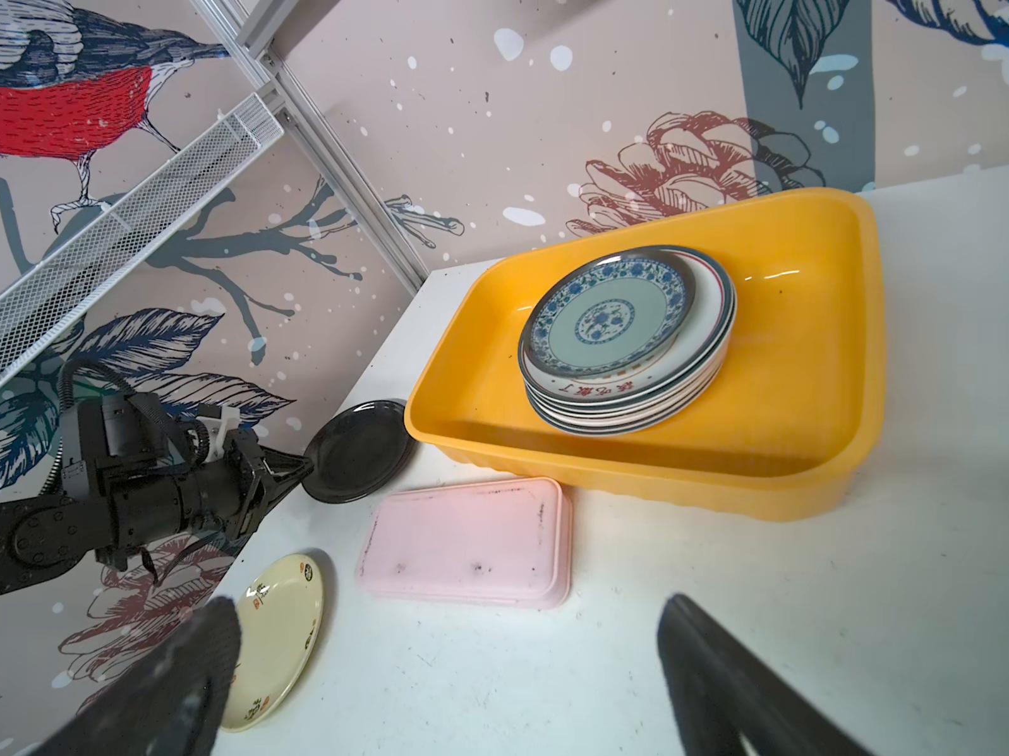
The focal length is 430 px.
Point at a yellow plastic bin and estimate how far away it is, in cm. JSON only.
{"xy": [765, 448], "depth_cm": 29.1}
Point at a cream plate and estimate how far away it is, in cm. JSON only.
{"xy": [281, 606], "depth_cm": 46.1}
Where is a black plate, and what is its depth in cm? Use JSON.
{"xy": [361, 448], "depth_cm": 53.6}
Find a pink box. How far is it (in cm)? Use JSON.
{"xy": [471, 543], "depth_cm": 34.5}
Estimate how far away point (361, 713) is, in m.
0.34
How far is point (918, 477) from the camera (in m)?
0.24
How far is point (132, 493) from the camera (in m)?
0.36
